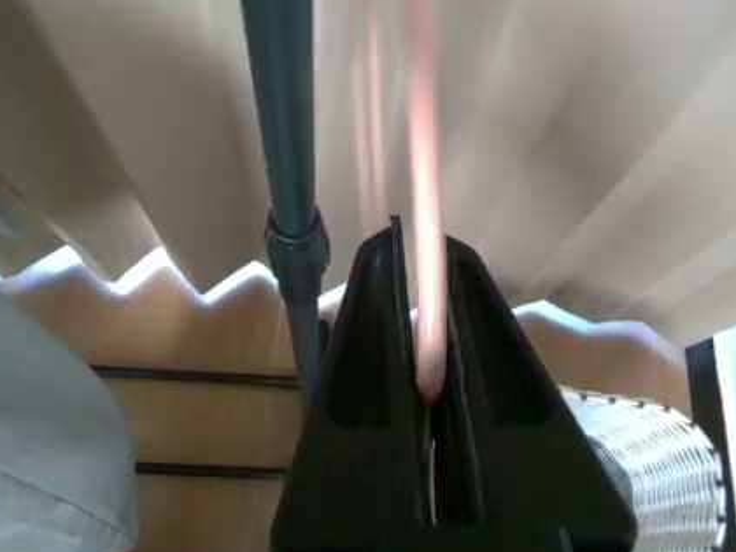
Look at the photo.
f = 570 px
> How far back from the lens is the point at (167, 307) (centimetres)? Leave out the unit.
100
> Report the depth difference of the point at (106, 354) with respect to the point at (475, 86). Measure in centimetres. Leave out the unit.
40
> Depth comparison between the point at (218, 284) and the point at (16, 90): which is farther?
point at (218, 284)
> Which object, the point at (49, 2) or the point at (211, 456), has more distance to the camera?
point at (211, 456)
